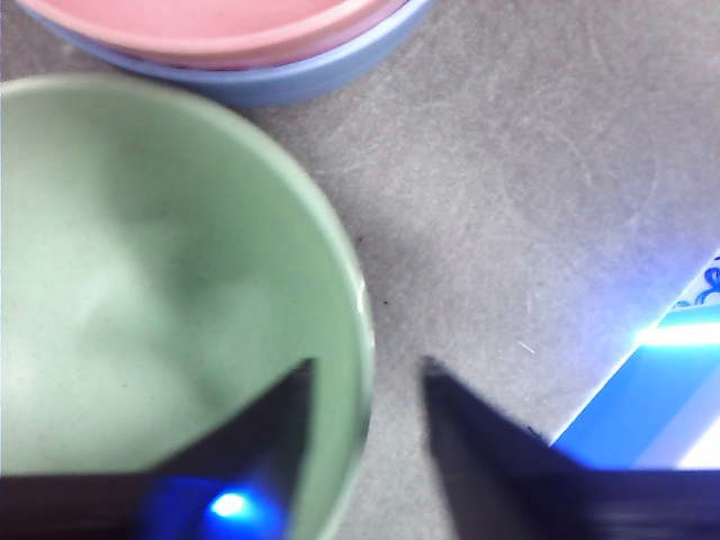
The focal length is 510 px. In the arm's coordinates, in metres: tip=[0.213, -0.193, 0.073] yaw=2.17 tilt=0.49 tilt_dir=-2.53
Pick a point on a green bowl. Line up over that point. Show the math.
Green bowl: pixel (169, 282)
Going straight down, the gripper lands at: (370, 361)
Offset right in the image ≈ -0.077 m
Offset up in the image ≈ 0.031 m
Image right, in the arm's axes = (cos(yaw), sin(yaw)) = (cos(2.17), sin(2.17)) = (-0.564, 0.826)
Image up, in the arm's axes = (-sin(yaw), cos(yaw)) = (-0.826, -0.564)
Move = offset right × image right + offset up × image up = -0.077 × (-0.564, 0.826) + 0.031 × (-0.826, -0.564) = (0.018, -0.081) m
Target = tip + move = (0.213, -0.193) + (0.018, -0.081) = (0.231, -0.274) m
Distance to move = √(0.018² + (-0.081)²) = 0.083 m
Lined up before moving (within 0.02 m)? 0.083 ≥ 0.02, so no
